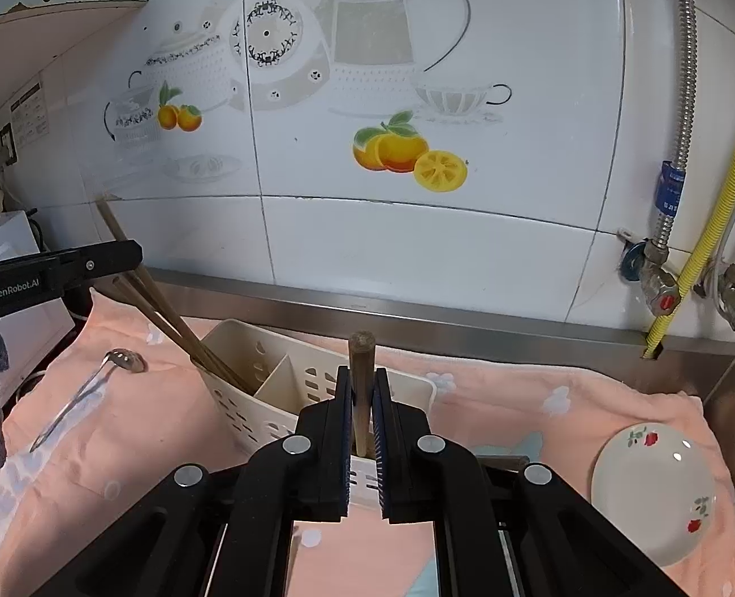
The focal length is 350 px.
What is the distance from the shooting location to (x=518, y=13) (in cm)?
18.2

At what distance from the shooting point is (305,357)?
288mm

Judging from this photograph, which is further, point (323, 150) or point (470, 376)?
point (470, 376)

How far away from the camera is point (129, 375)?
1.319ft

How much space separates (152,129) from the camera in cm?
30.7

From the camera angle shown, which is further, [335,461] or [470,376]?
[470,376]

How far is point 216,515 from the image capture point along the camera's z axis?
0.210 feet

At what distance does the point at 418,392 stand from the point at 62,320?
24.34 inches

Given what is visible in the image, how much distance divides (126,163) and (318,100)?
0.28m

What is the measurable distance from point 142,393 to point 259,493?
0.43 m

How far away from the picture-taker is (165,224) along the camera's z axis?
15.19 inches

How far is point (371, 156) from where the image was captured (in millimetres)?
287

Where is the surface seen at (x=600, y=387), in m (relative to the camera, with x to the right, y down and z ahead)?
(0.266, 0.102, 0.322)

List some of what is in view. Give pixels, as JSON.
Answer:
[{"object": "flowered saucer", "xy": [652, 489]}]

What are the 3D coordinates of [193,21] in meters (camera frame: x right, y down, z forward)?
(-0.169, -0.271, 0.227)

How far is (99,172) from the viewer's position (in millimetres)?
358

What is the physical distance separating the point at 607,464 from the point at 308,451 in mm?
371

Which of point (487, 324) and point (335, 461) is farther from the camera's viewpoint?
point (487, 324)
